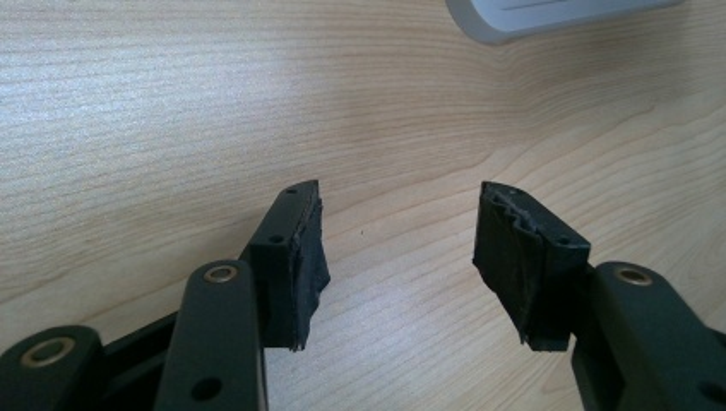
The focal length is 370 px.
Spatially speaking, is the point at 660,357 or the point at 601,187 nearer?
the point at 660,357

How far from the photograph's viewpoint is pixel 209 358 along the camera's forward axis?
0.05 meters

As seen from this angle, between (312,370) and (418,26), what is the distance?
0.14 metres

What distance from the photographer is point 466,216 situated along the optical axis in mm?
165

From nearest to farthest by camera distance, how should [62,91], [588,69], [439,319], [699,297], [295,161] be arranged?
[62,91] → [295,161] → [439,319] → [588,69] → [699,297]

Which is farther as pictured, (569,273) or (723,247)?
(723,247)

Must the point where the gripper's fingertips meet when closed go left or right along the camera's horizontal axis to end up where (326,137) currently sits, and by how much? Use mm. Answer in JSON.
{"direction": "left", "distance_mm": 23}

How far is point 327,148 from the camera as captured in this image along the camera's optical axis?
13.2 centimetres

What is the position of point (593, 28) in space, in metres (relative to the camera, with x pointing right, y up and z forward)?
(0.130, 0.100, 0.208)

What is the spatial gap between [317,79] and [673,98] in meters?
0.27

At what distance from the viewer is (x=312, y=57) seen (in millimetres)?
127

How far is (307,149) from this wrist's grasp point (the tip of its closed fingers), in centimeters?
4.0

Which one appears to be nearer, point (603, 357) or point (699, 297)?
point (603, 357)

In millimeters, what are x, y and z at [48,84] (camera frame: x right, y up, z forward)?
(-79, 31, 93)

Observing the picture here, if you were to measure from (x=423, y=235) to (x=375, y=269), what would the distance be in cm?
2.6

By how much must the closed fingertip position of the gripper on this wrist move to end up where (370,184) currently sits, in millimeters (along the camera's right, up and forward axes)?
(-7, 10, 29)

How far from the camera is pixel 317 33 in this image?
0.419 ft

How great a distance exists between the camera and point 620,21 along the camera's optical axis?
0.724 feet

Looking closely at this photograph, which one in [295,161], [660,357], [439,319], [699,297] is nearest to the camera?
[660,357]

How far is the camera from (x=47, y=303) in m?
0.10

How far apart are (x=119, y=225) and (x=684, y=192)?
13.49 inches

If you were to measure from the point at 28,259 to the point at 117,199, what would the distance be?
2.4 centimetres

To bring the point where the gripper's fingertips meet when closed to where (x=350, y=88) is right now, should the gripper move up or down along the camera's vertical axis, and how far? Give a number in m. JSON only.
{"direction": "up", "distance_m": 0.045}

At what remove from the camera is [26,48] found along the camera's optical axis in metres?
0.09

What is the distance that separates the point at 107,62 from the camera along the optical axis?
99 millimetres

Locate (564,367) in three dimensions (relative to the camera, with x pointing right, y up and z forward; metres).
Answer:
(0.111, -0.090, 0.205)
